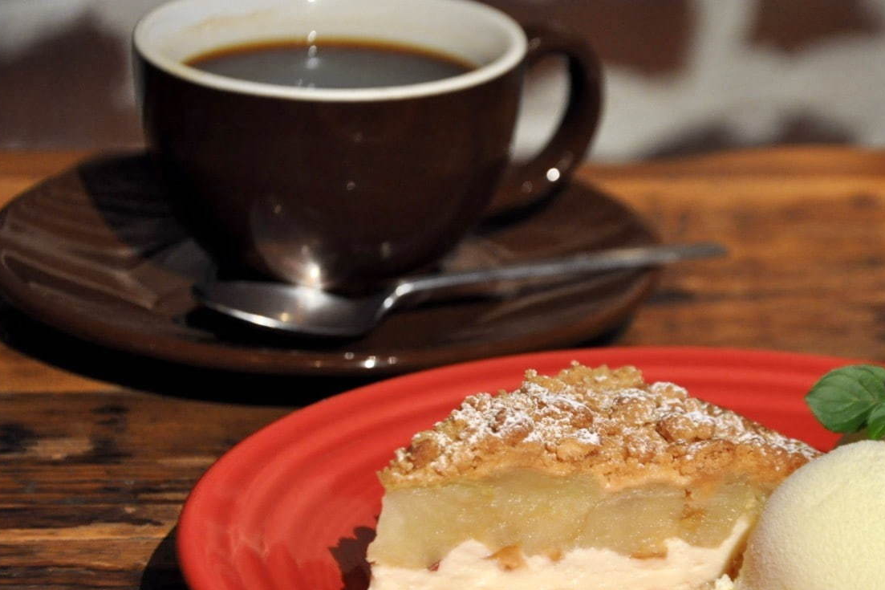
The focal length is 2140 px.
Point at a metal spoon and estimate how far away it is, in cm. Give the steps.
Pixel: (417, 289)
Opposite edges: (208, 307), (724, 249)
Span in the image = √((724 - 208)² + (307 - 249)²) = 519 px
True span ≈ 12.3 cm
Distance from the camera = focal length × true span / span in the image = 2140 × 12.3 / 519 = 50.7 cm
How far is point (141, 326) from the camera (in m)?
0.489
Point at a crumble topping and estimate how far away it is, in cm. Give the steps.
Pixel: (595, 434)
Opposite edges: (396, 453), (812, 449)
Span in the image = √((812 - 396)² + (453 - 449)²) = 416 px
True span ≈ 8.3 cm
Distance from the camera = focal length × true span / span in the image = 2140 × 8.3 / 416 = 42.7 cm
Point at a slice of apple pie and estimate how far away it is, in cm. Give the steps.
Pixel: (566, 511)
Opposite edges: (371, 562), (808, 446)
Span in the image = √((808 - 371)² + (562 - 446)²) = 452 px
True span ≈ 8.9 cm
Distance from the camera = focal length × true span / span in the image = 2140 × 8.9 / 452 = 42.1 cm
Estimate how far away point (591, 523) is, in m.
0.423
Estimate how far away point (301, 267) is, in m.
0.513
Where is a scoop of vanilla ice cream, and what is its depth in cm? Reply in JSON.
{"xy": [882, 583], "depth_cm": 39.4}
